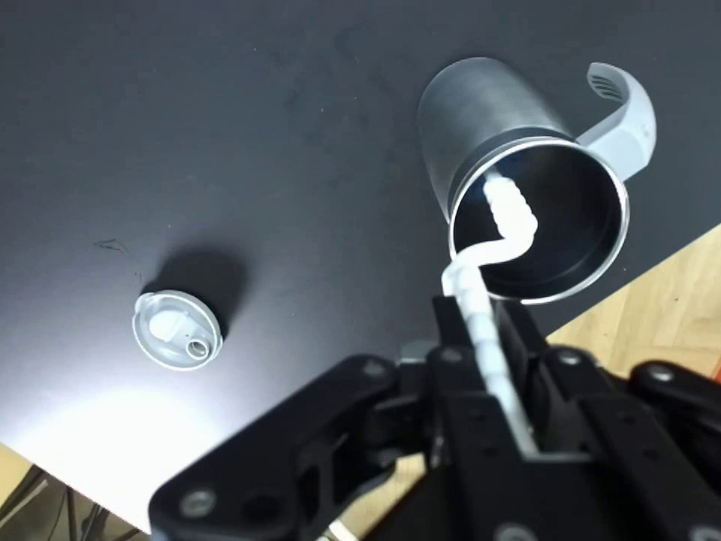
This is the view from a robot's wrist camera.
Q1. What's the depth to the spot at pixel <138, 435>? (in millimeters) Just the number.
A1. 654

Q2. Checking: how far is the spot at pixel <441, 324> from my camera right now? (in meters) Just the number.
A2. 0.149

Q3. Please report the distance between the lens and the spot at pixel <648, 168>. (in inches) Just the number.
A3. 18.7

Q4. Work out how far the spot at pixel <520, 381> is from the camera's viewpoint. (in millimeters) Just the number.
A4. 141

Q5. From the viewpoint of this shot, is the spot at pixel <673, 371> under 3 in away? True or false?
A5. false

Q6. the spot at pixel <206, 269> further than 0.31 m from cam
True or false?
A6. true

